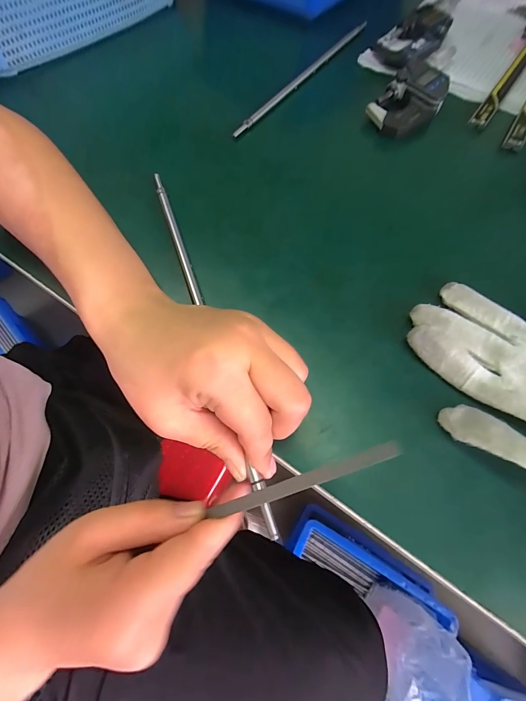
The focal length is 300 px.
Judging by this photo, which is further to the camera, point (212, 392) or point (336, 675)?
point (336, 675)

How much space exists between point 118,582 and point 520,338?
253mm

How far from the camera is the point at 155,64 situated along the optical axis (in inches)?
17.49

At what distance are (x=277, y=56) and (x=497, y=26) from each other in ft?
0.919

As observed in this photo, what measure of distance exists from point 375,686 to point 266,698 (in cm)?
11.2

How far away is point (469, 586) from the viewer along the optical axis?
15.3 centimetres

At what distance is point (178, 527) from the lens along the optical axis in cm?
16.1

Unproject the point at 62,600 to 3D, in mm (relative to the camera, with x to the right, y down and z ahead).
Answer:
(-88, 108, 139)

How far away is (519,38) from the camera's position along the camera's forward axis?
33.0cm

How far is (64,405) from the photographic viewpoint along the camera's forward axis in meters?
0.307

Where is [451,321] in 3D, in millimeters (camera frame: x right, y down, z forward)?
(122, -19, 197)

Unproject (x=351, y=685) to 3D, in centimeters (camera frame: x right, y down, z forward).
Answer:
(8.6, 32.2, 31.5)

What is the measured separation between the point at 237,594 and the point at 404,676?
33.5cm

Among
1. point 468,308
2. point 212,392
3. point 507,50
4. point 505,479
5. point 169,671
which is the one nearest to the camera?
point 212,392

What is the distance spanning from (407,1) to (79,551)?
0.714m

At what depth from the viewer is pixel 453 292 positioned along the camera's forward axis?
0.207 m

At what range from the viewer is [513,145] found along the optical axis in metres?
0.263

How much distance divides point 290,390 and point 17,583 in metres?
0.161

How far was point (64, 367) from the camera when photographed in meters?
0.373

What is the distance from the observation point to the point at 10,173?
0.581 feet

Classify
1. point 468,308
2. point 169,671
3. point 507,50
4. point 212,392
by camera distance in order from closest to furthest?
point 212,392 < point 468,308 < point 169,671 < point 507,50

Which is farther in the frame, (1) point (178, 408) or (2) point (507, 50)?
(2) point (507, 50)

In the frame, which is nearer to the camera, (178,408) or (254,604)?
(178,408)
